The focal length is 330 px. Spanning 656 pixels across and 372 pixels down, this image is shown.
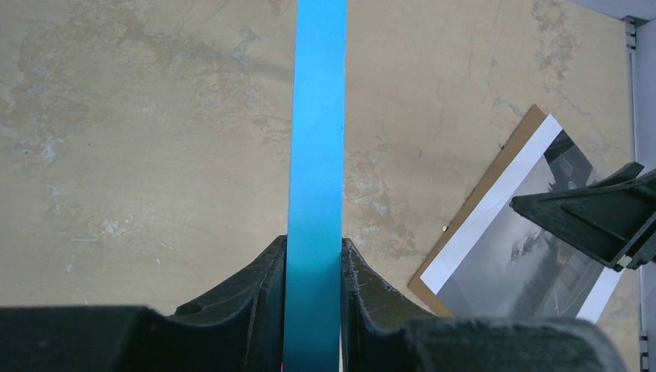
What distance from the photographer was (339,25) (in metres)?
0.13

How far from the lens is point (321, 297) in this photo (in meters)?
0.12

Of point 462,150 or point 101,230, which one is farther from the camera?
point 462,150

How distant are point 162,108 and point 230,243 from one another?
0.19 meters

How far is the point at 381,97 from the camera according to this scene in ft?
1.66

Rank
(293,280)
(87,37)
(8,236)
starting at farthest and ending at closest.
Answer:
(87,37) → (8,236) → (293,280)

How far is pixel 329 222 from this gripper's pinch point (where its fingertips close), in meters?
0.03

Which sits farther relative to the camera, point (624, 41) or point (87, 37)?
point (624, 41)

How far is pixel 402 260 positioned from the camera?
484mm

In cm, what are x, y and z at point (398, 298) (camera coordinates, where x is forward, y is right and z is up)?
(8.2, 1.6, -2.7)

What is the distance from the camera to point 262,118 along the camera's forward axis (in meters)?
0.45

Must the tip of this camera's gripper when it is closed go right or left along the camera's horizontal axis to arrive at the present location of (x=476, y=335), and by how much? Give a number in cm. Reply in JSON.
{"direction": "right", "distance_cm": 2.2}

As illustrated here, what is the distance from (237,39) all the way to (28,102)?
25.1 centimetres

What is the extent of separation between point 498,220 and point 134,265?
1.723ft

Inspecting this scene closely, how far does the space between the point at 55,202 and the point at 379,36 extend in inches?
18.99

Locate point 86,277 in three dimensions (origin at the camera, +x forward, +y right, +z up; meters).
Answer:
(0.369, -0.278, -0.099)

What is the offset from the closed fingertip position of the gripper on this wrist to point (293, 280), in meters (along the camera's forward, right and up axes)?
(-0.030, -0.006, -0.008)

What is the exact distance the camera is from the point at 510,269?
53.2 centimetres

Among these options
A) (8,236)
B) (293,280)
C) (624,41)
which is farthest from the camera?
(624,41)

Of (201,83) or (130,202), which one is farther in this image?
(201,83)

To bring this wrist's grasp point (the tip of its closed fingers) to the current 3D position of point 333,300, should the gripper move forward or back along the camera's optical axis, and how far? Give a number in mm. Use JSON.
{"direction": "back", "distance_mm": 30}

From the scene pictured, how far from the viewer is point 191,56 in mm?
431

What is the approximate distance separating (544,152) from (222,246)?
560mm

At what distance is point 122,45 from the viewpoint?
1.338 ft

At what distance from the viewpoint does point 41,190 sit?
366 millimetres

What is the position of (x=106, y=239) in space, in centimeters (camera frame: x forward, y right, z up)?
(37.9, -26.2, -5.8)

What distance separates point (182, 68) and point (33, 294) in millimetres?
306
